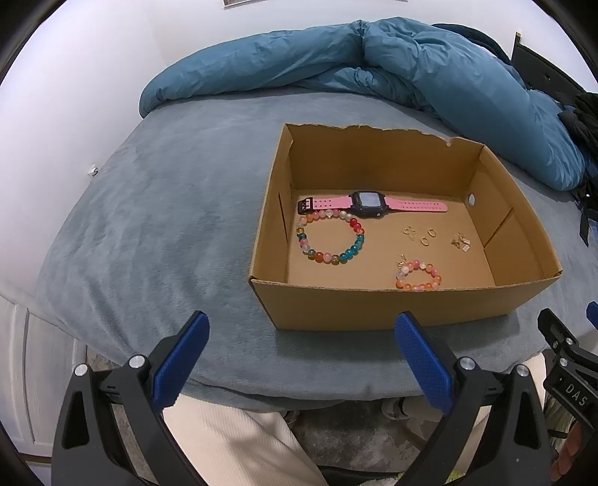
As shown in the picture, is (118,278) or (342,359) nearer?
(342,359)

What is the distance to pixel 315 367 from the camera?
0.20 m

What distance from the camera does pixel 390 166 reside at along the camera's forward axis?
286 mm

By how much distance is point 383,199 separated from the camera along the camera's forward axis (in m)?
0.30

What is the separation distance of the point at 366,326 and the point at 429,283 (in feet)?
0.34

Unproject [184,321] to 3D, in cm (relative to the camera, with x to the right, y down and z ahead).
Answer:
(-13.0, 7.7, 22.8)

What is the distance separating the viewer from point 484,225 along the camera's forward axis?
25.3 centimetres

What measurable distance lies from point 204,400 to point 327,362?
0.494 ft

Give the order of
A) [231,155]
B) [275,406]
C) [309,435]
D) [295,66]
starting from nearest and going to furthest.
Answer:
[275,406] → [231,155] → [295,66] → [309,435]

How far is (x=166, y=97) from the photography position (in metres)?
0.61

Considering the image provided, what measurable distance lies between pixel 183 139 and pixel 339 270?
489 millimetres

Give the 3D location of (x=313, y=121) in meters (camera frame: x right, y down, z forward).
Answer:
(0.033, -0.298, 0.464)

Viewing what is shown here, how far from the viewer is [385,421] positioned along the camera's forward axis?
54.7 cm

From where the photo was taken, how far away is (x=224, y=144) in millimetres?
432

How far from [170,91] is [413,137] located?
81.5 cm

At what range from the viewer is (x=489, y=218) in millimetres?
239

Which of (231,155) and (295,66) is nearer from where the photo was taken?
(231,155)

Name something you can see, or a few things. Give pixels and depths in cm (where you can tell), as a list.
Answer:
- large multicoloured bead bracelet (329,237)
- crumpled blue duvet (374,71): 49.5 cm
- open cardboard box (329,307): 15.5 cm
- pink watch (368,204): 29.1 cm
- small pink bead bracelet (419,275)
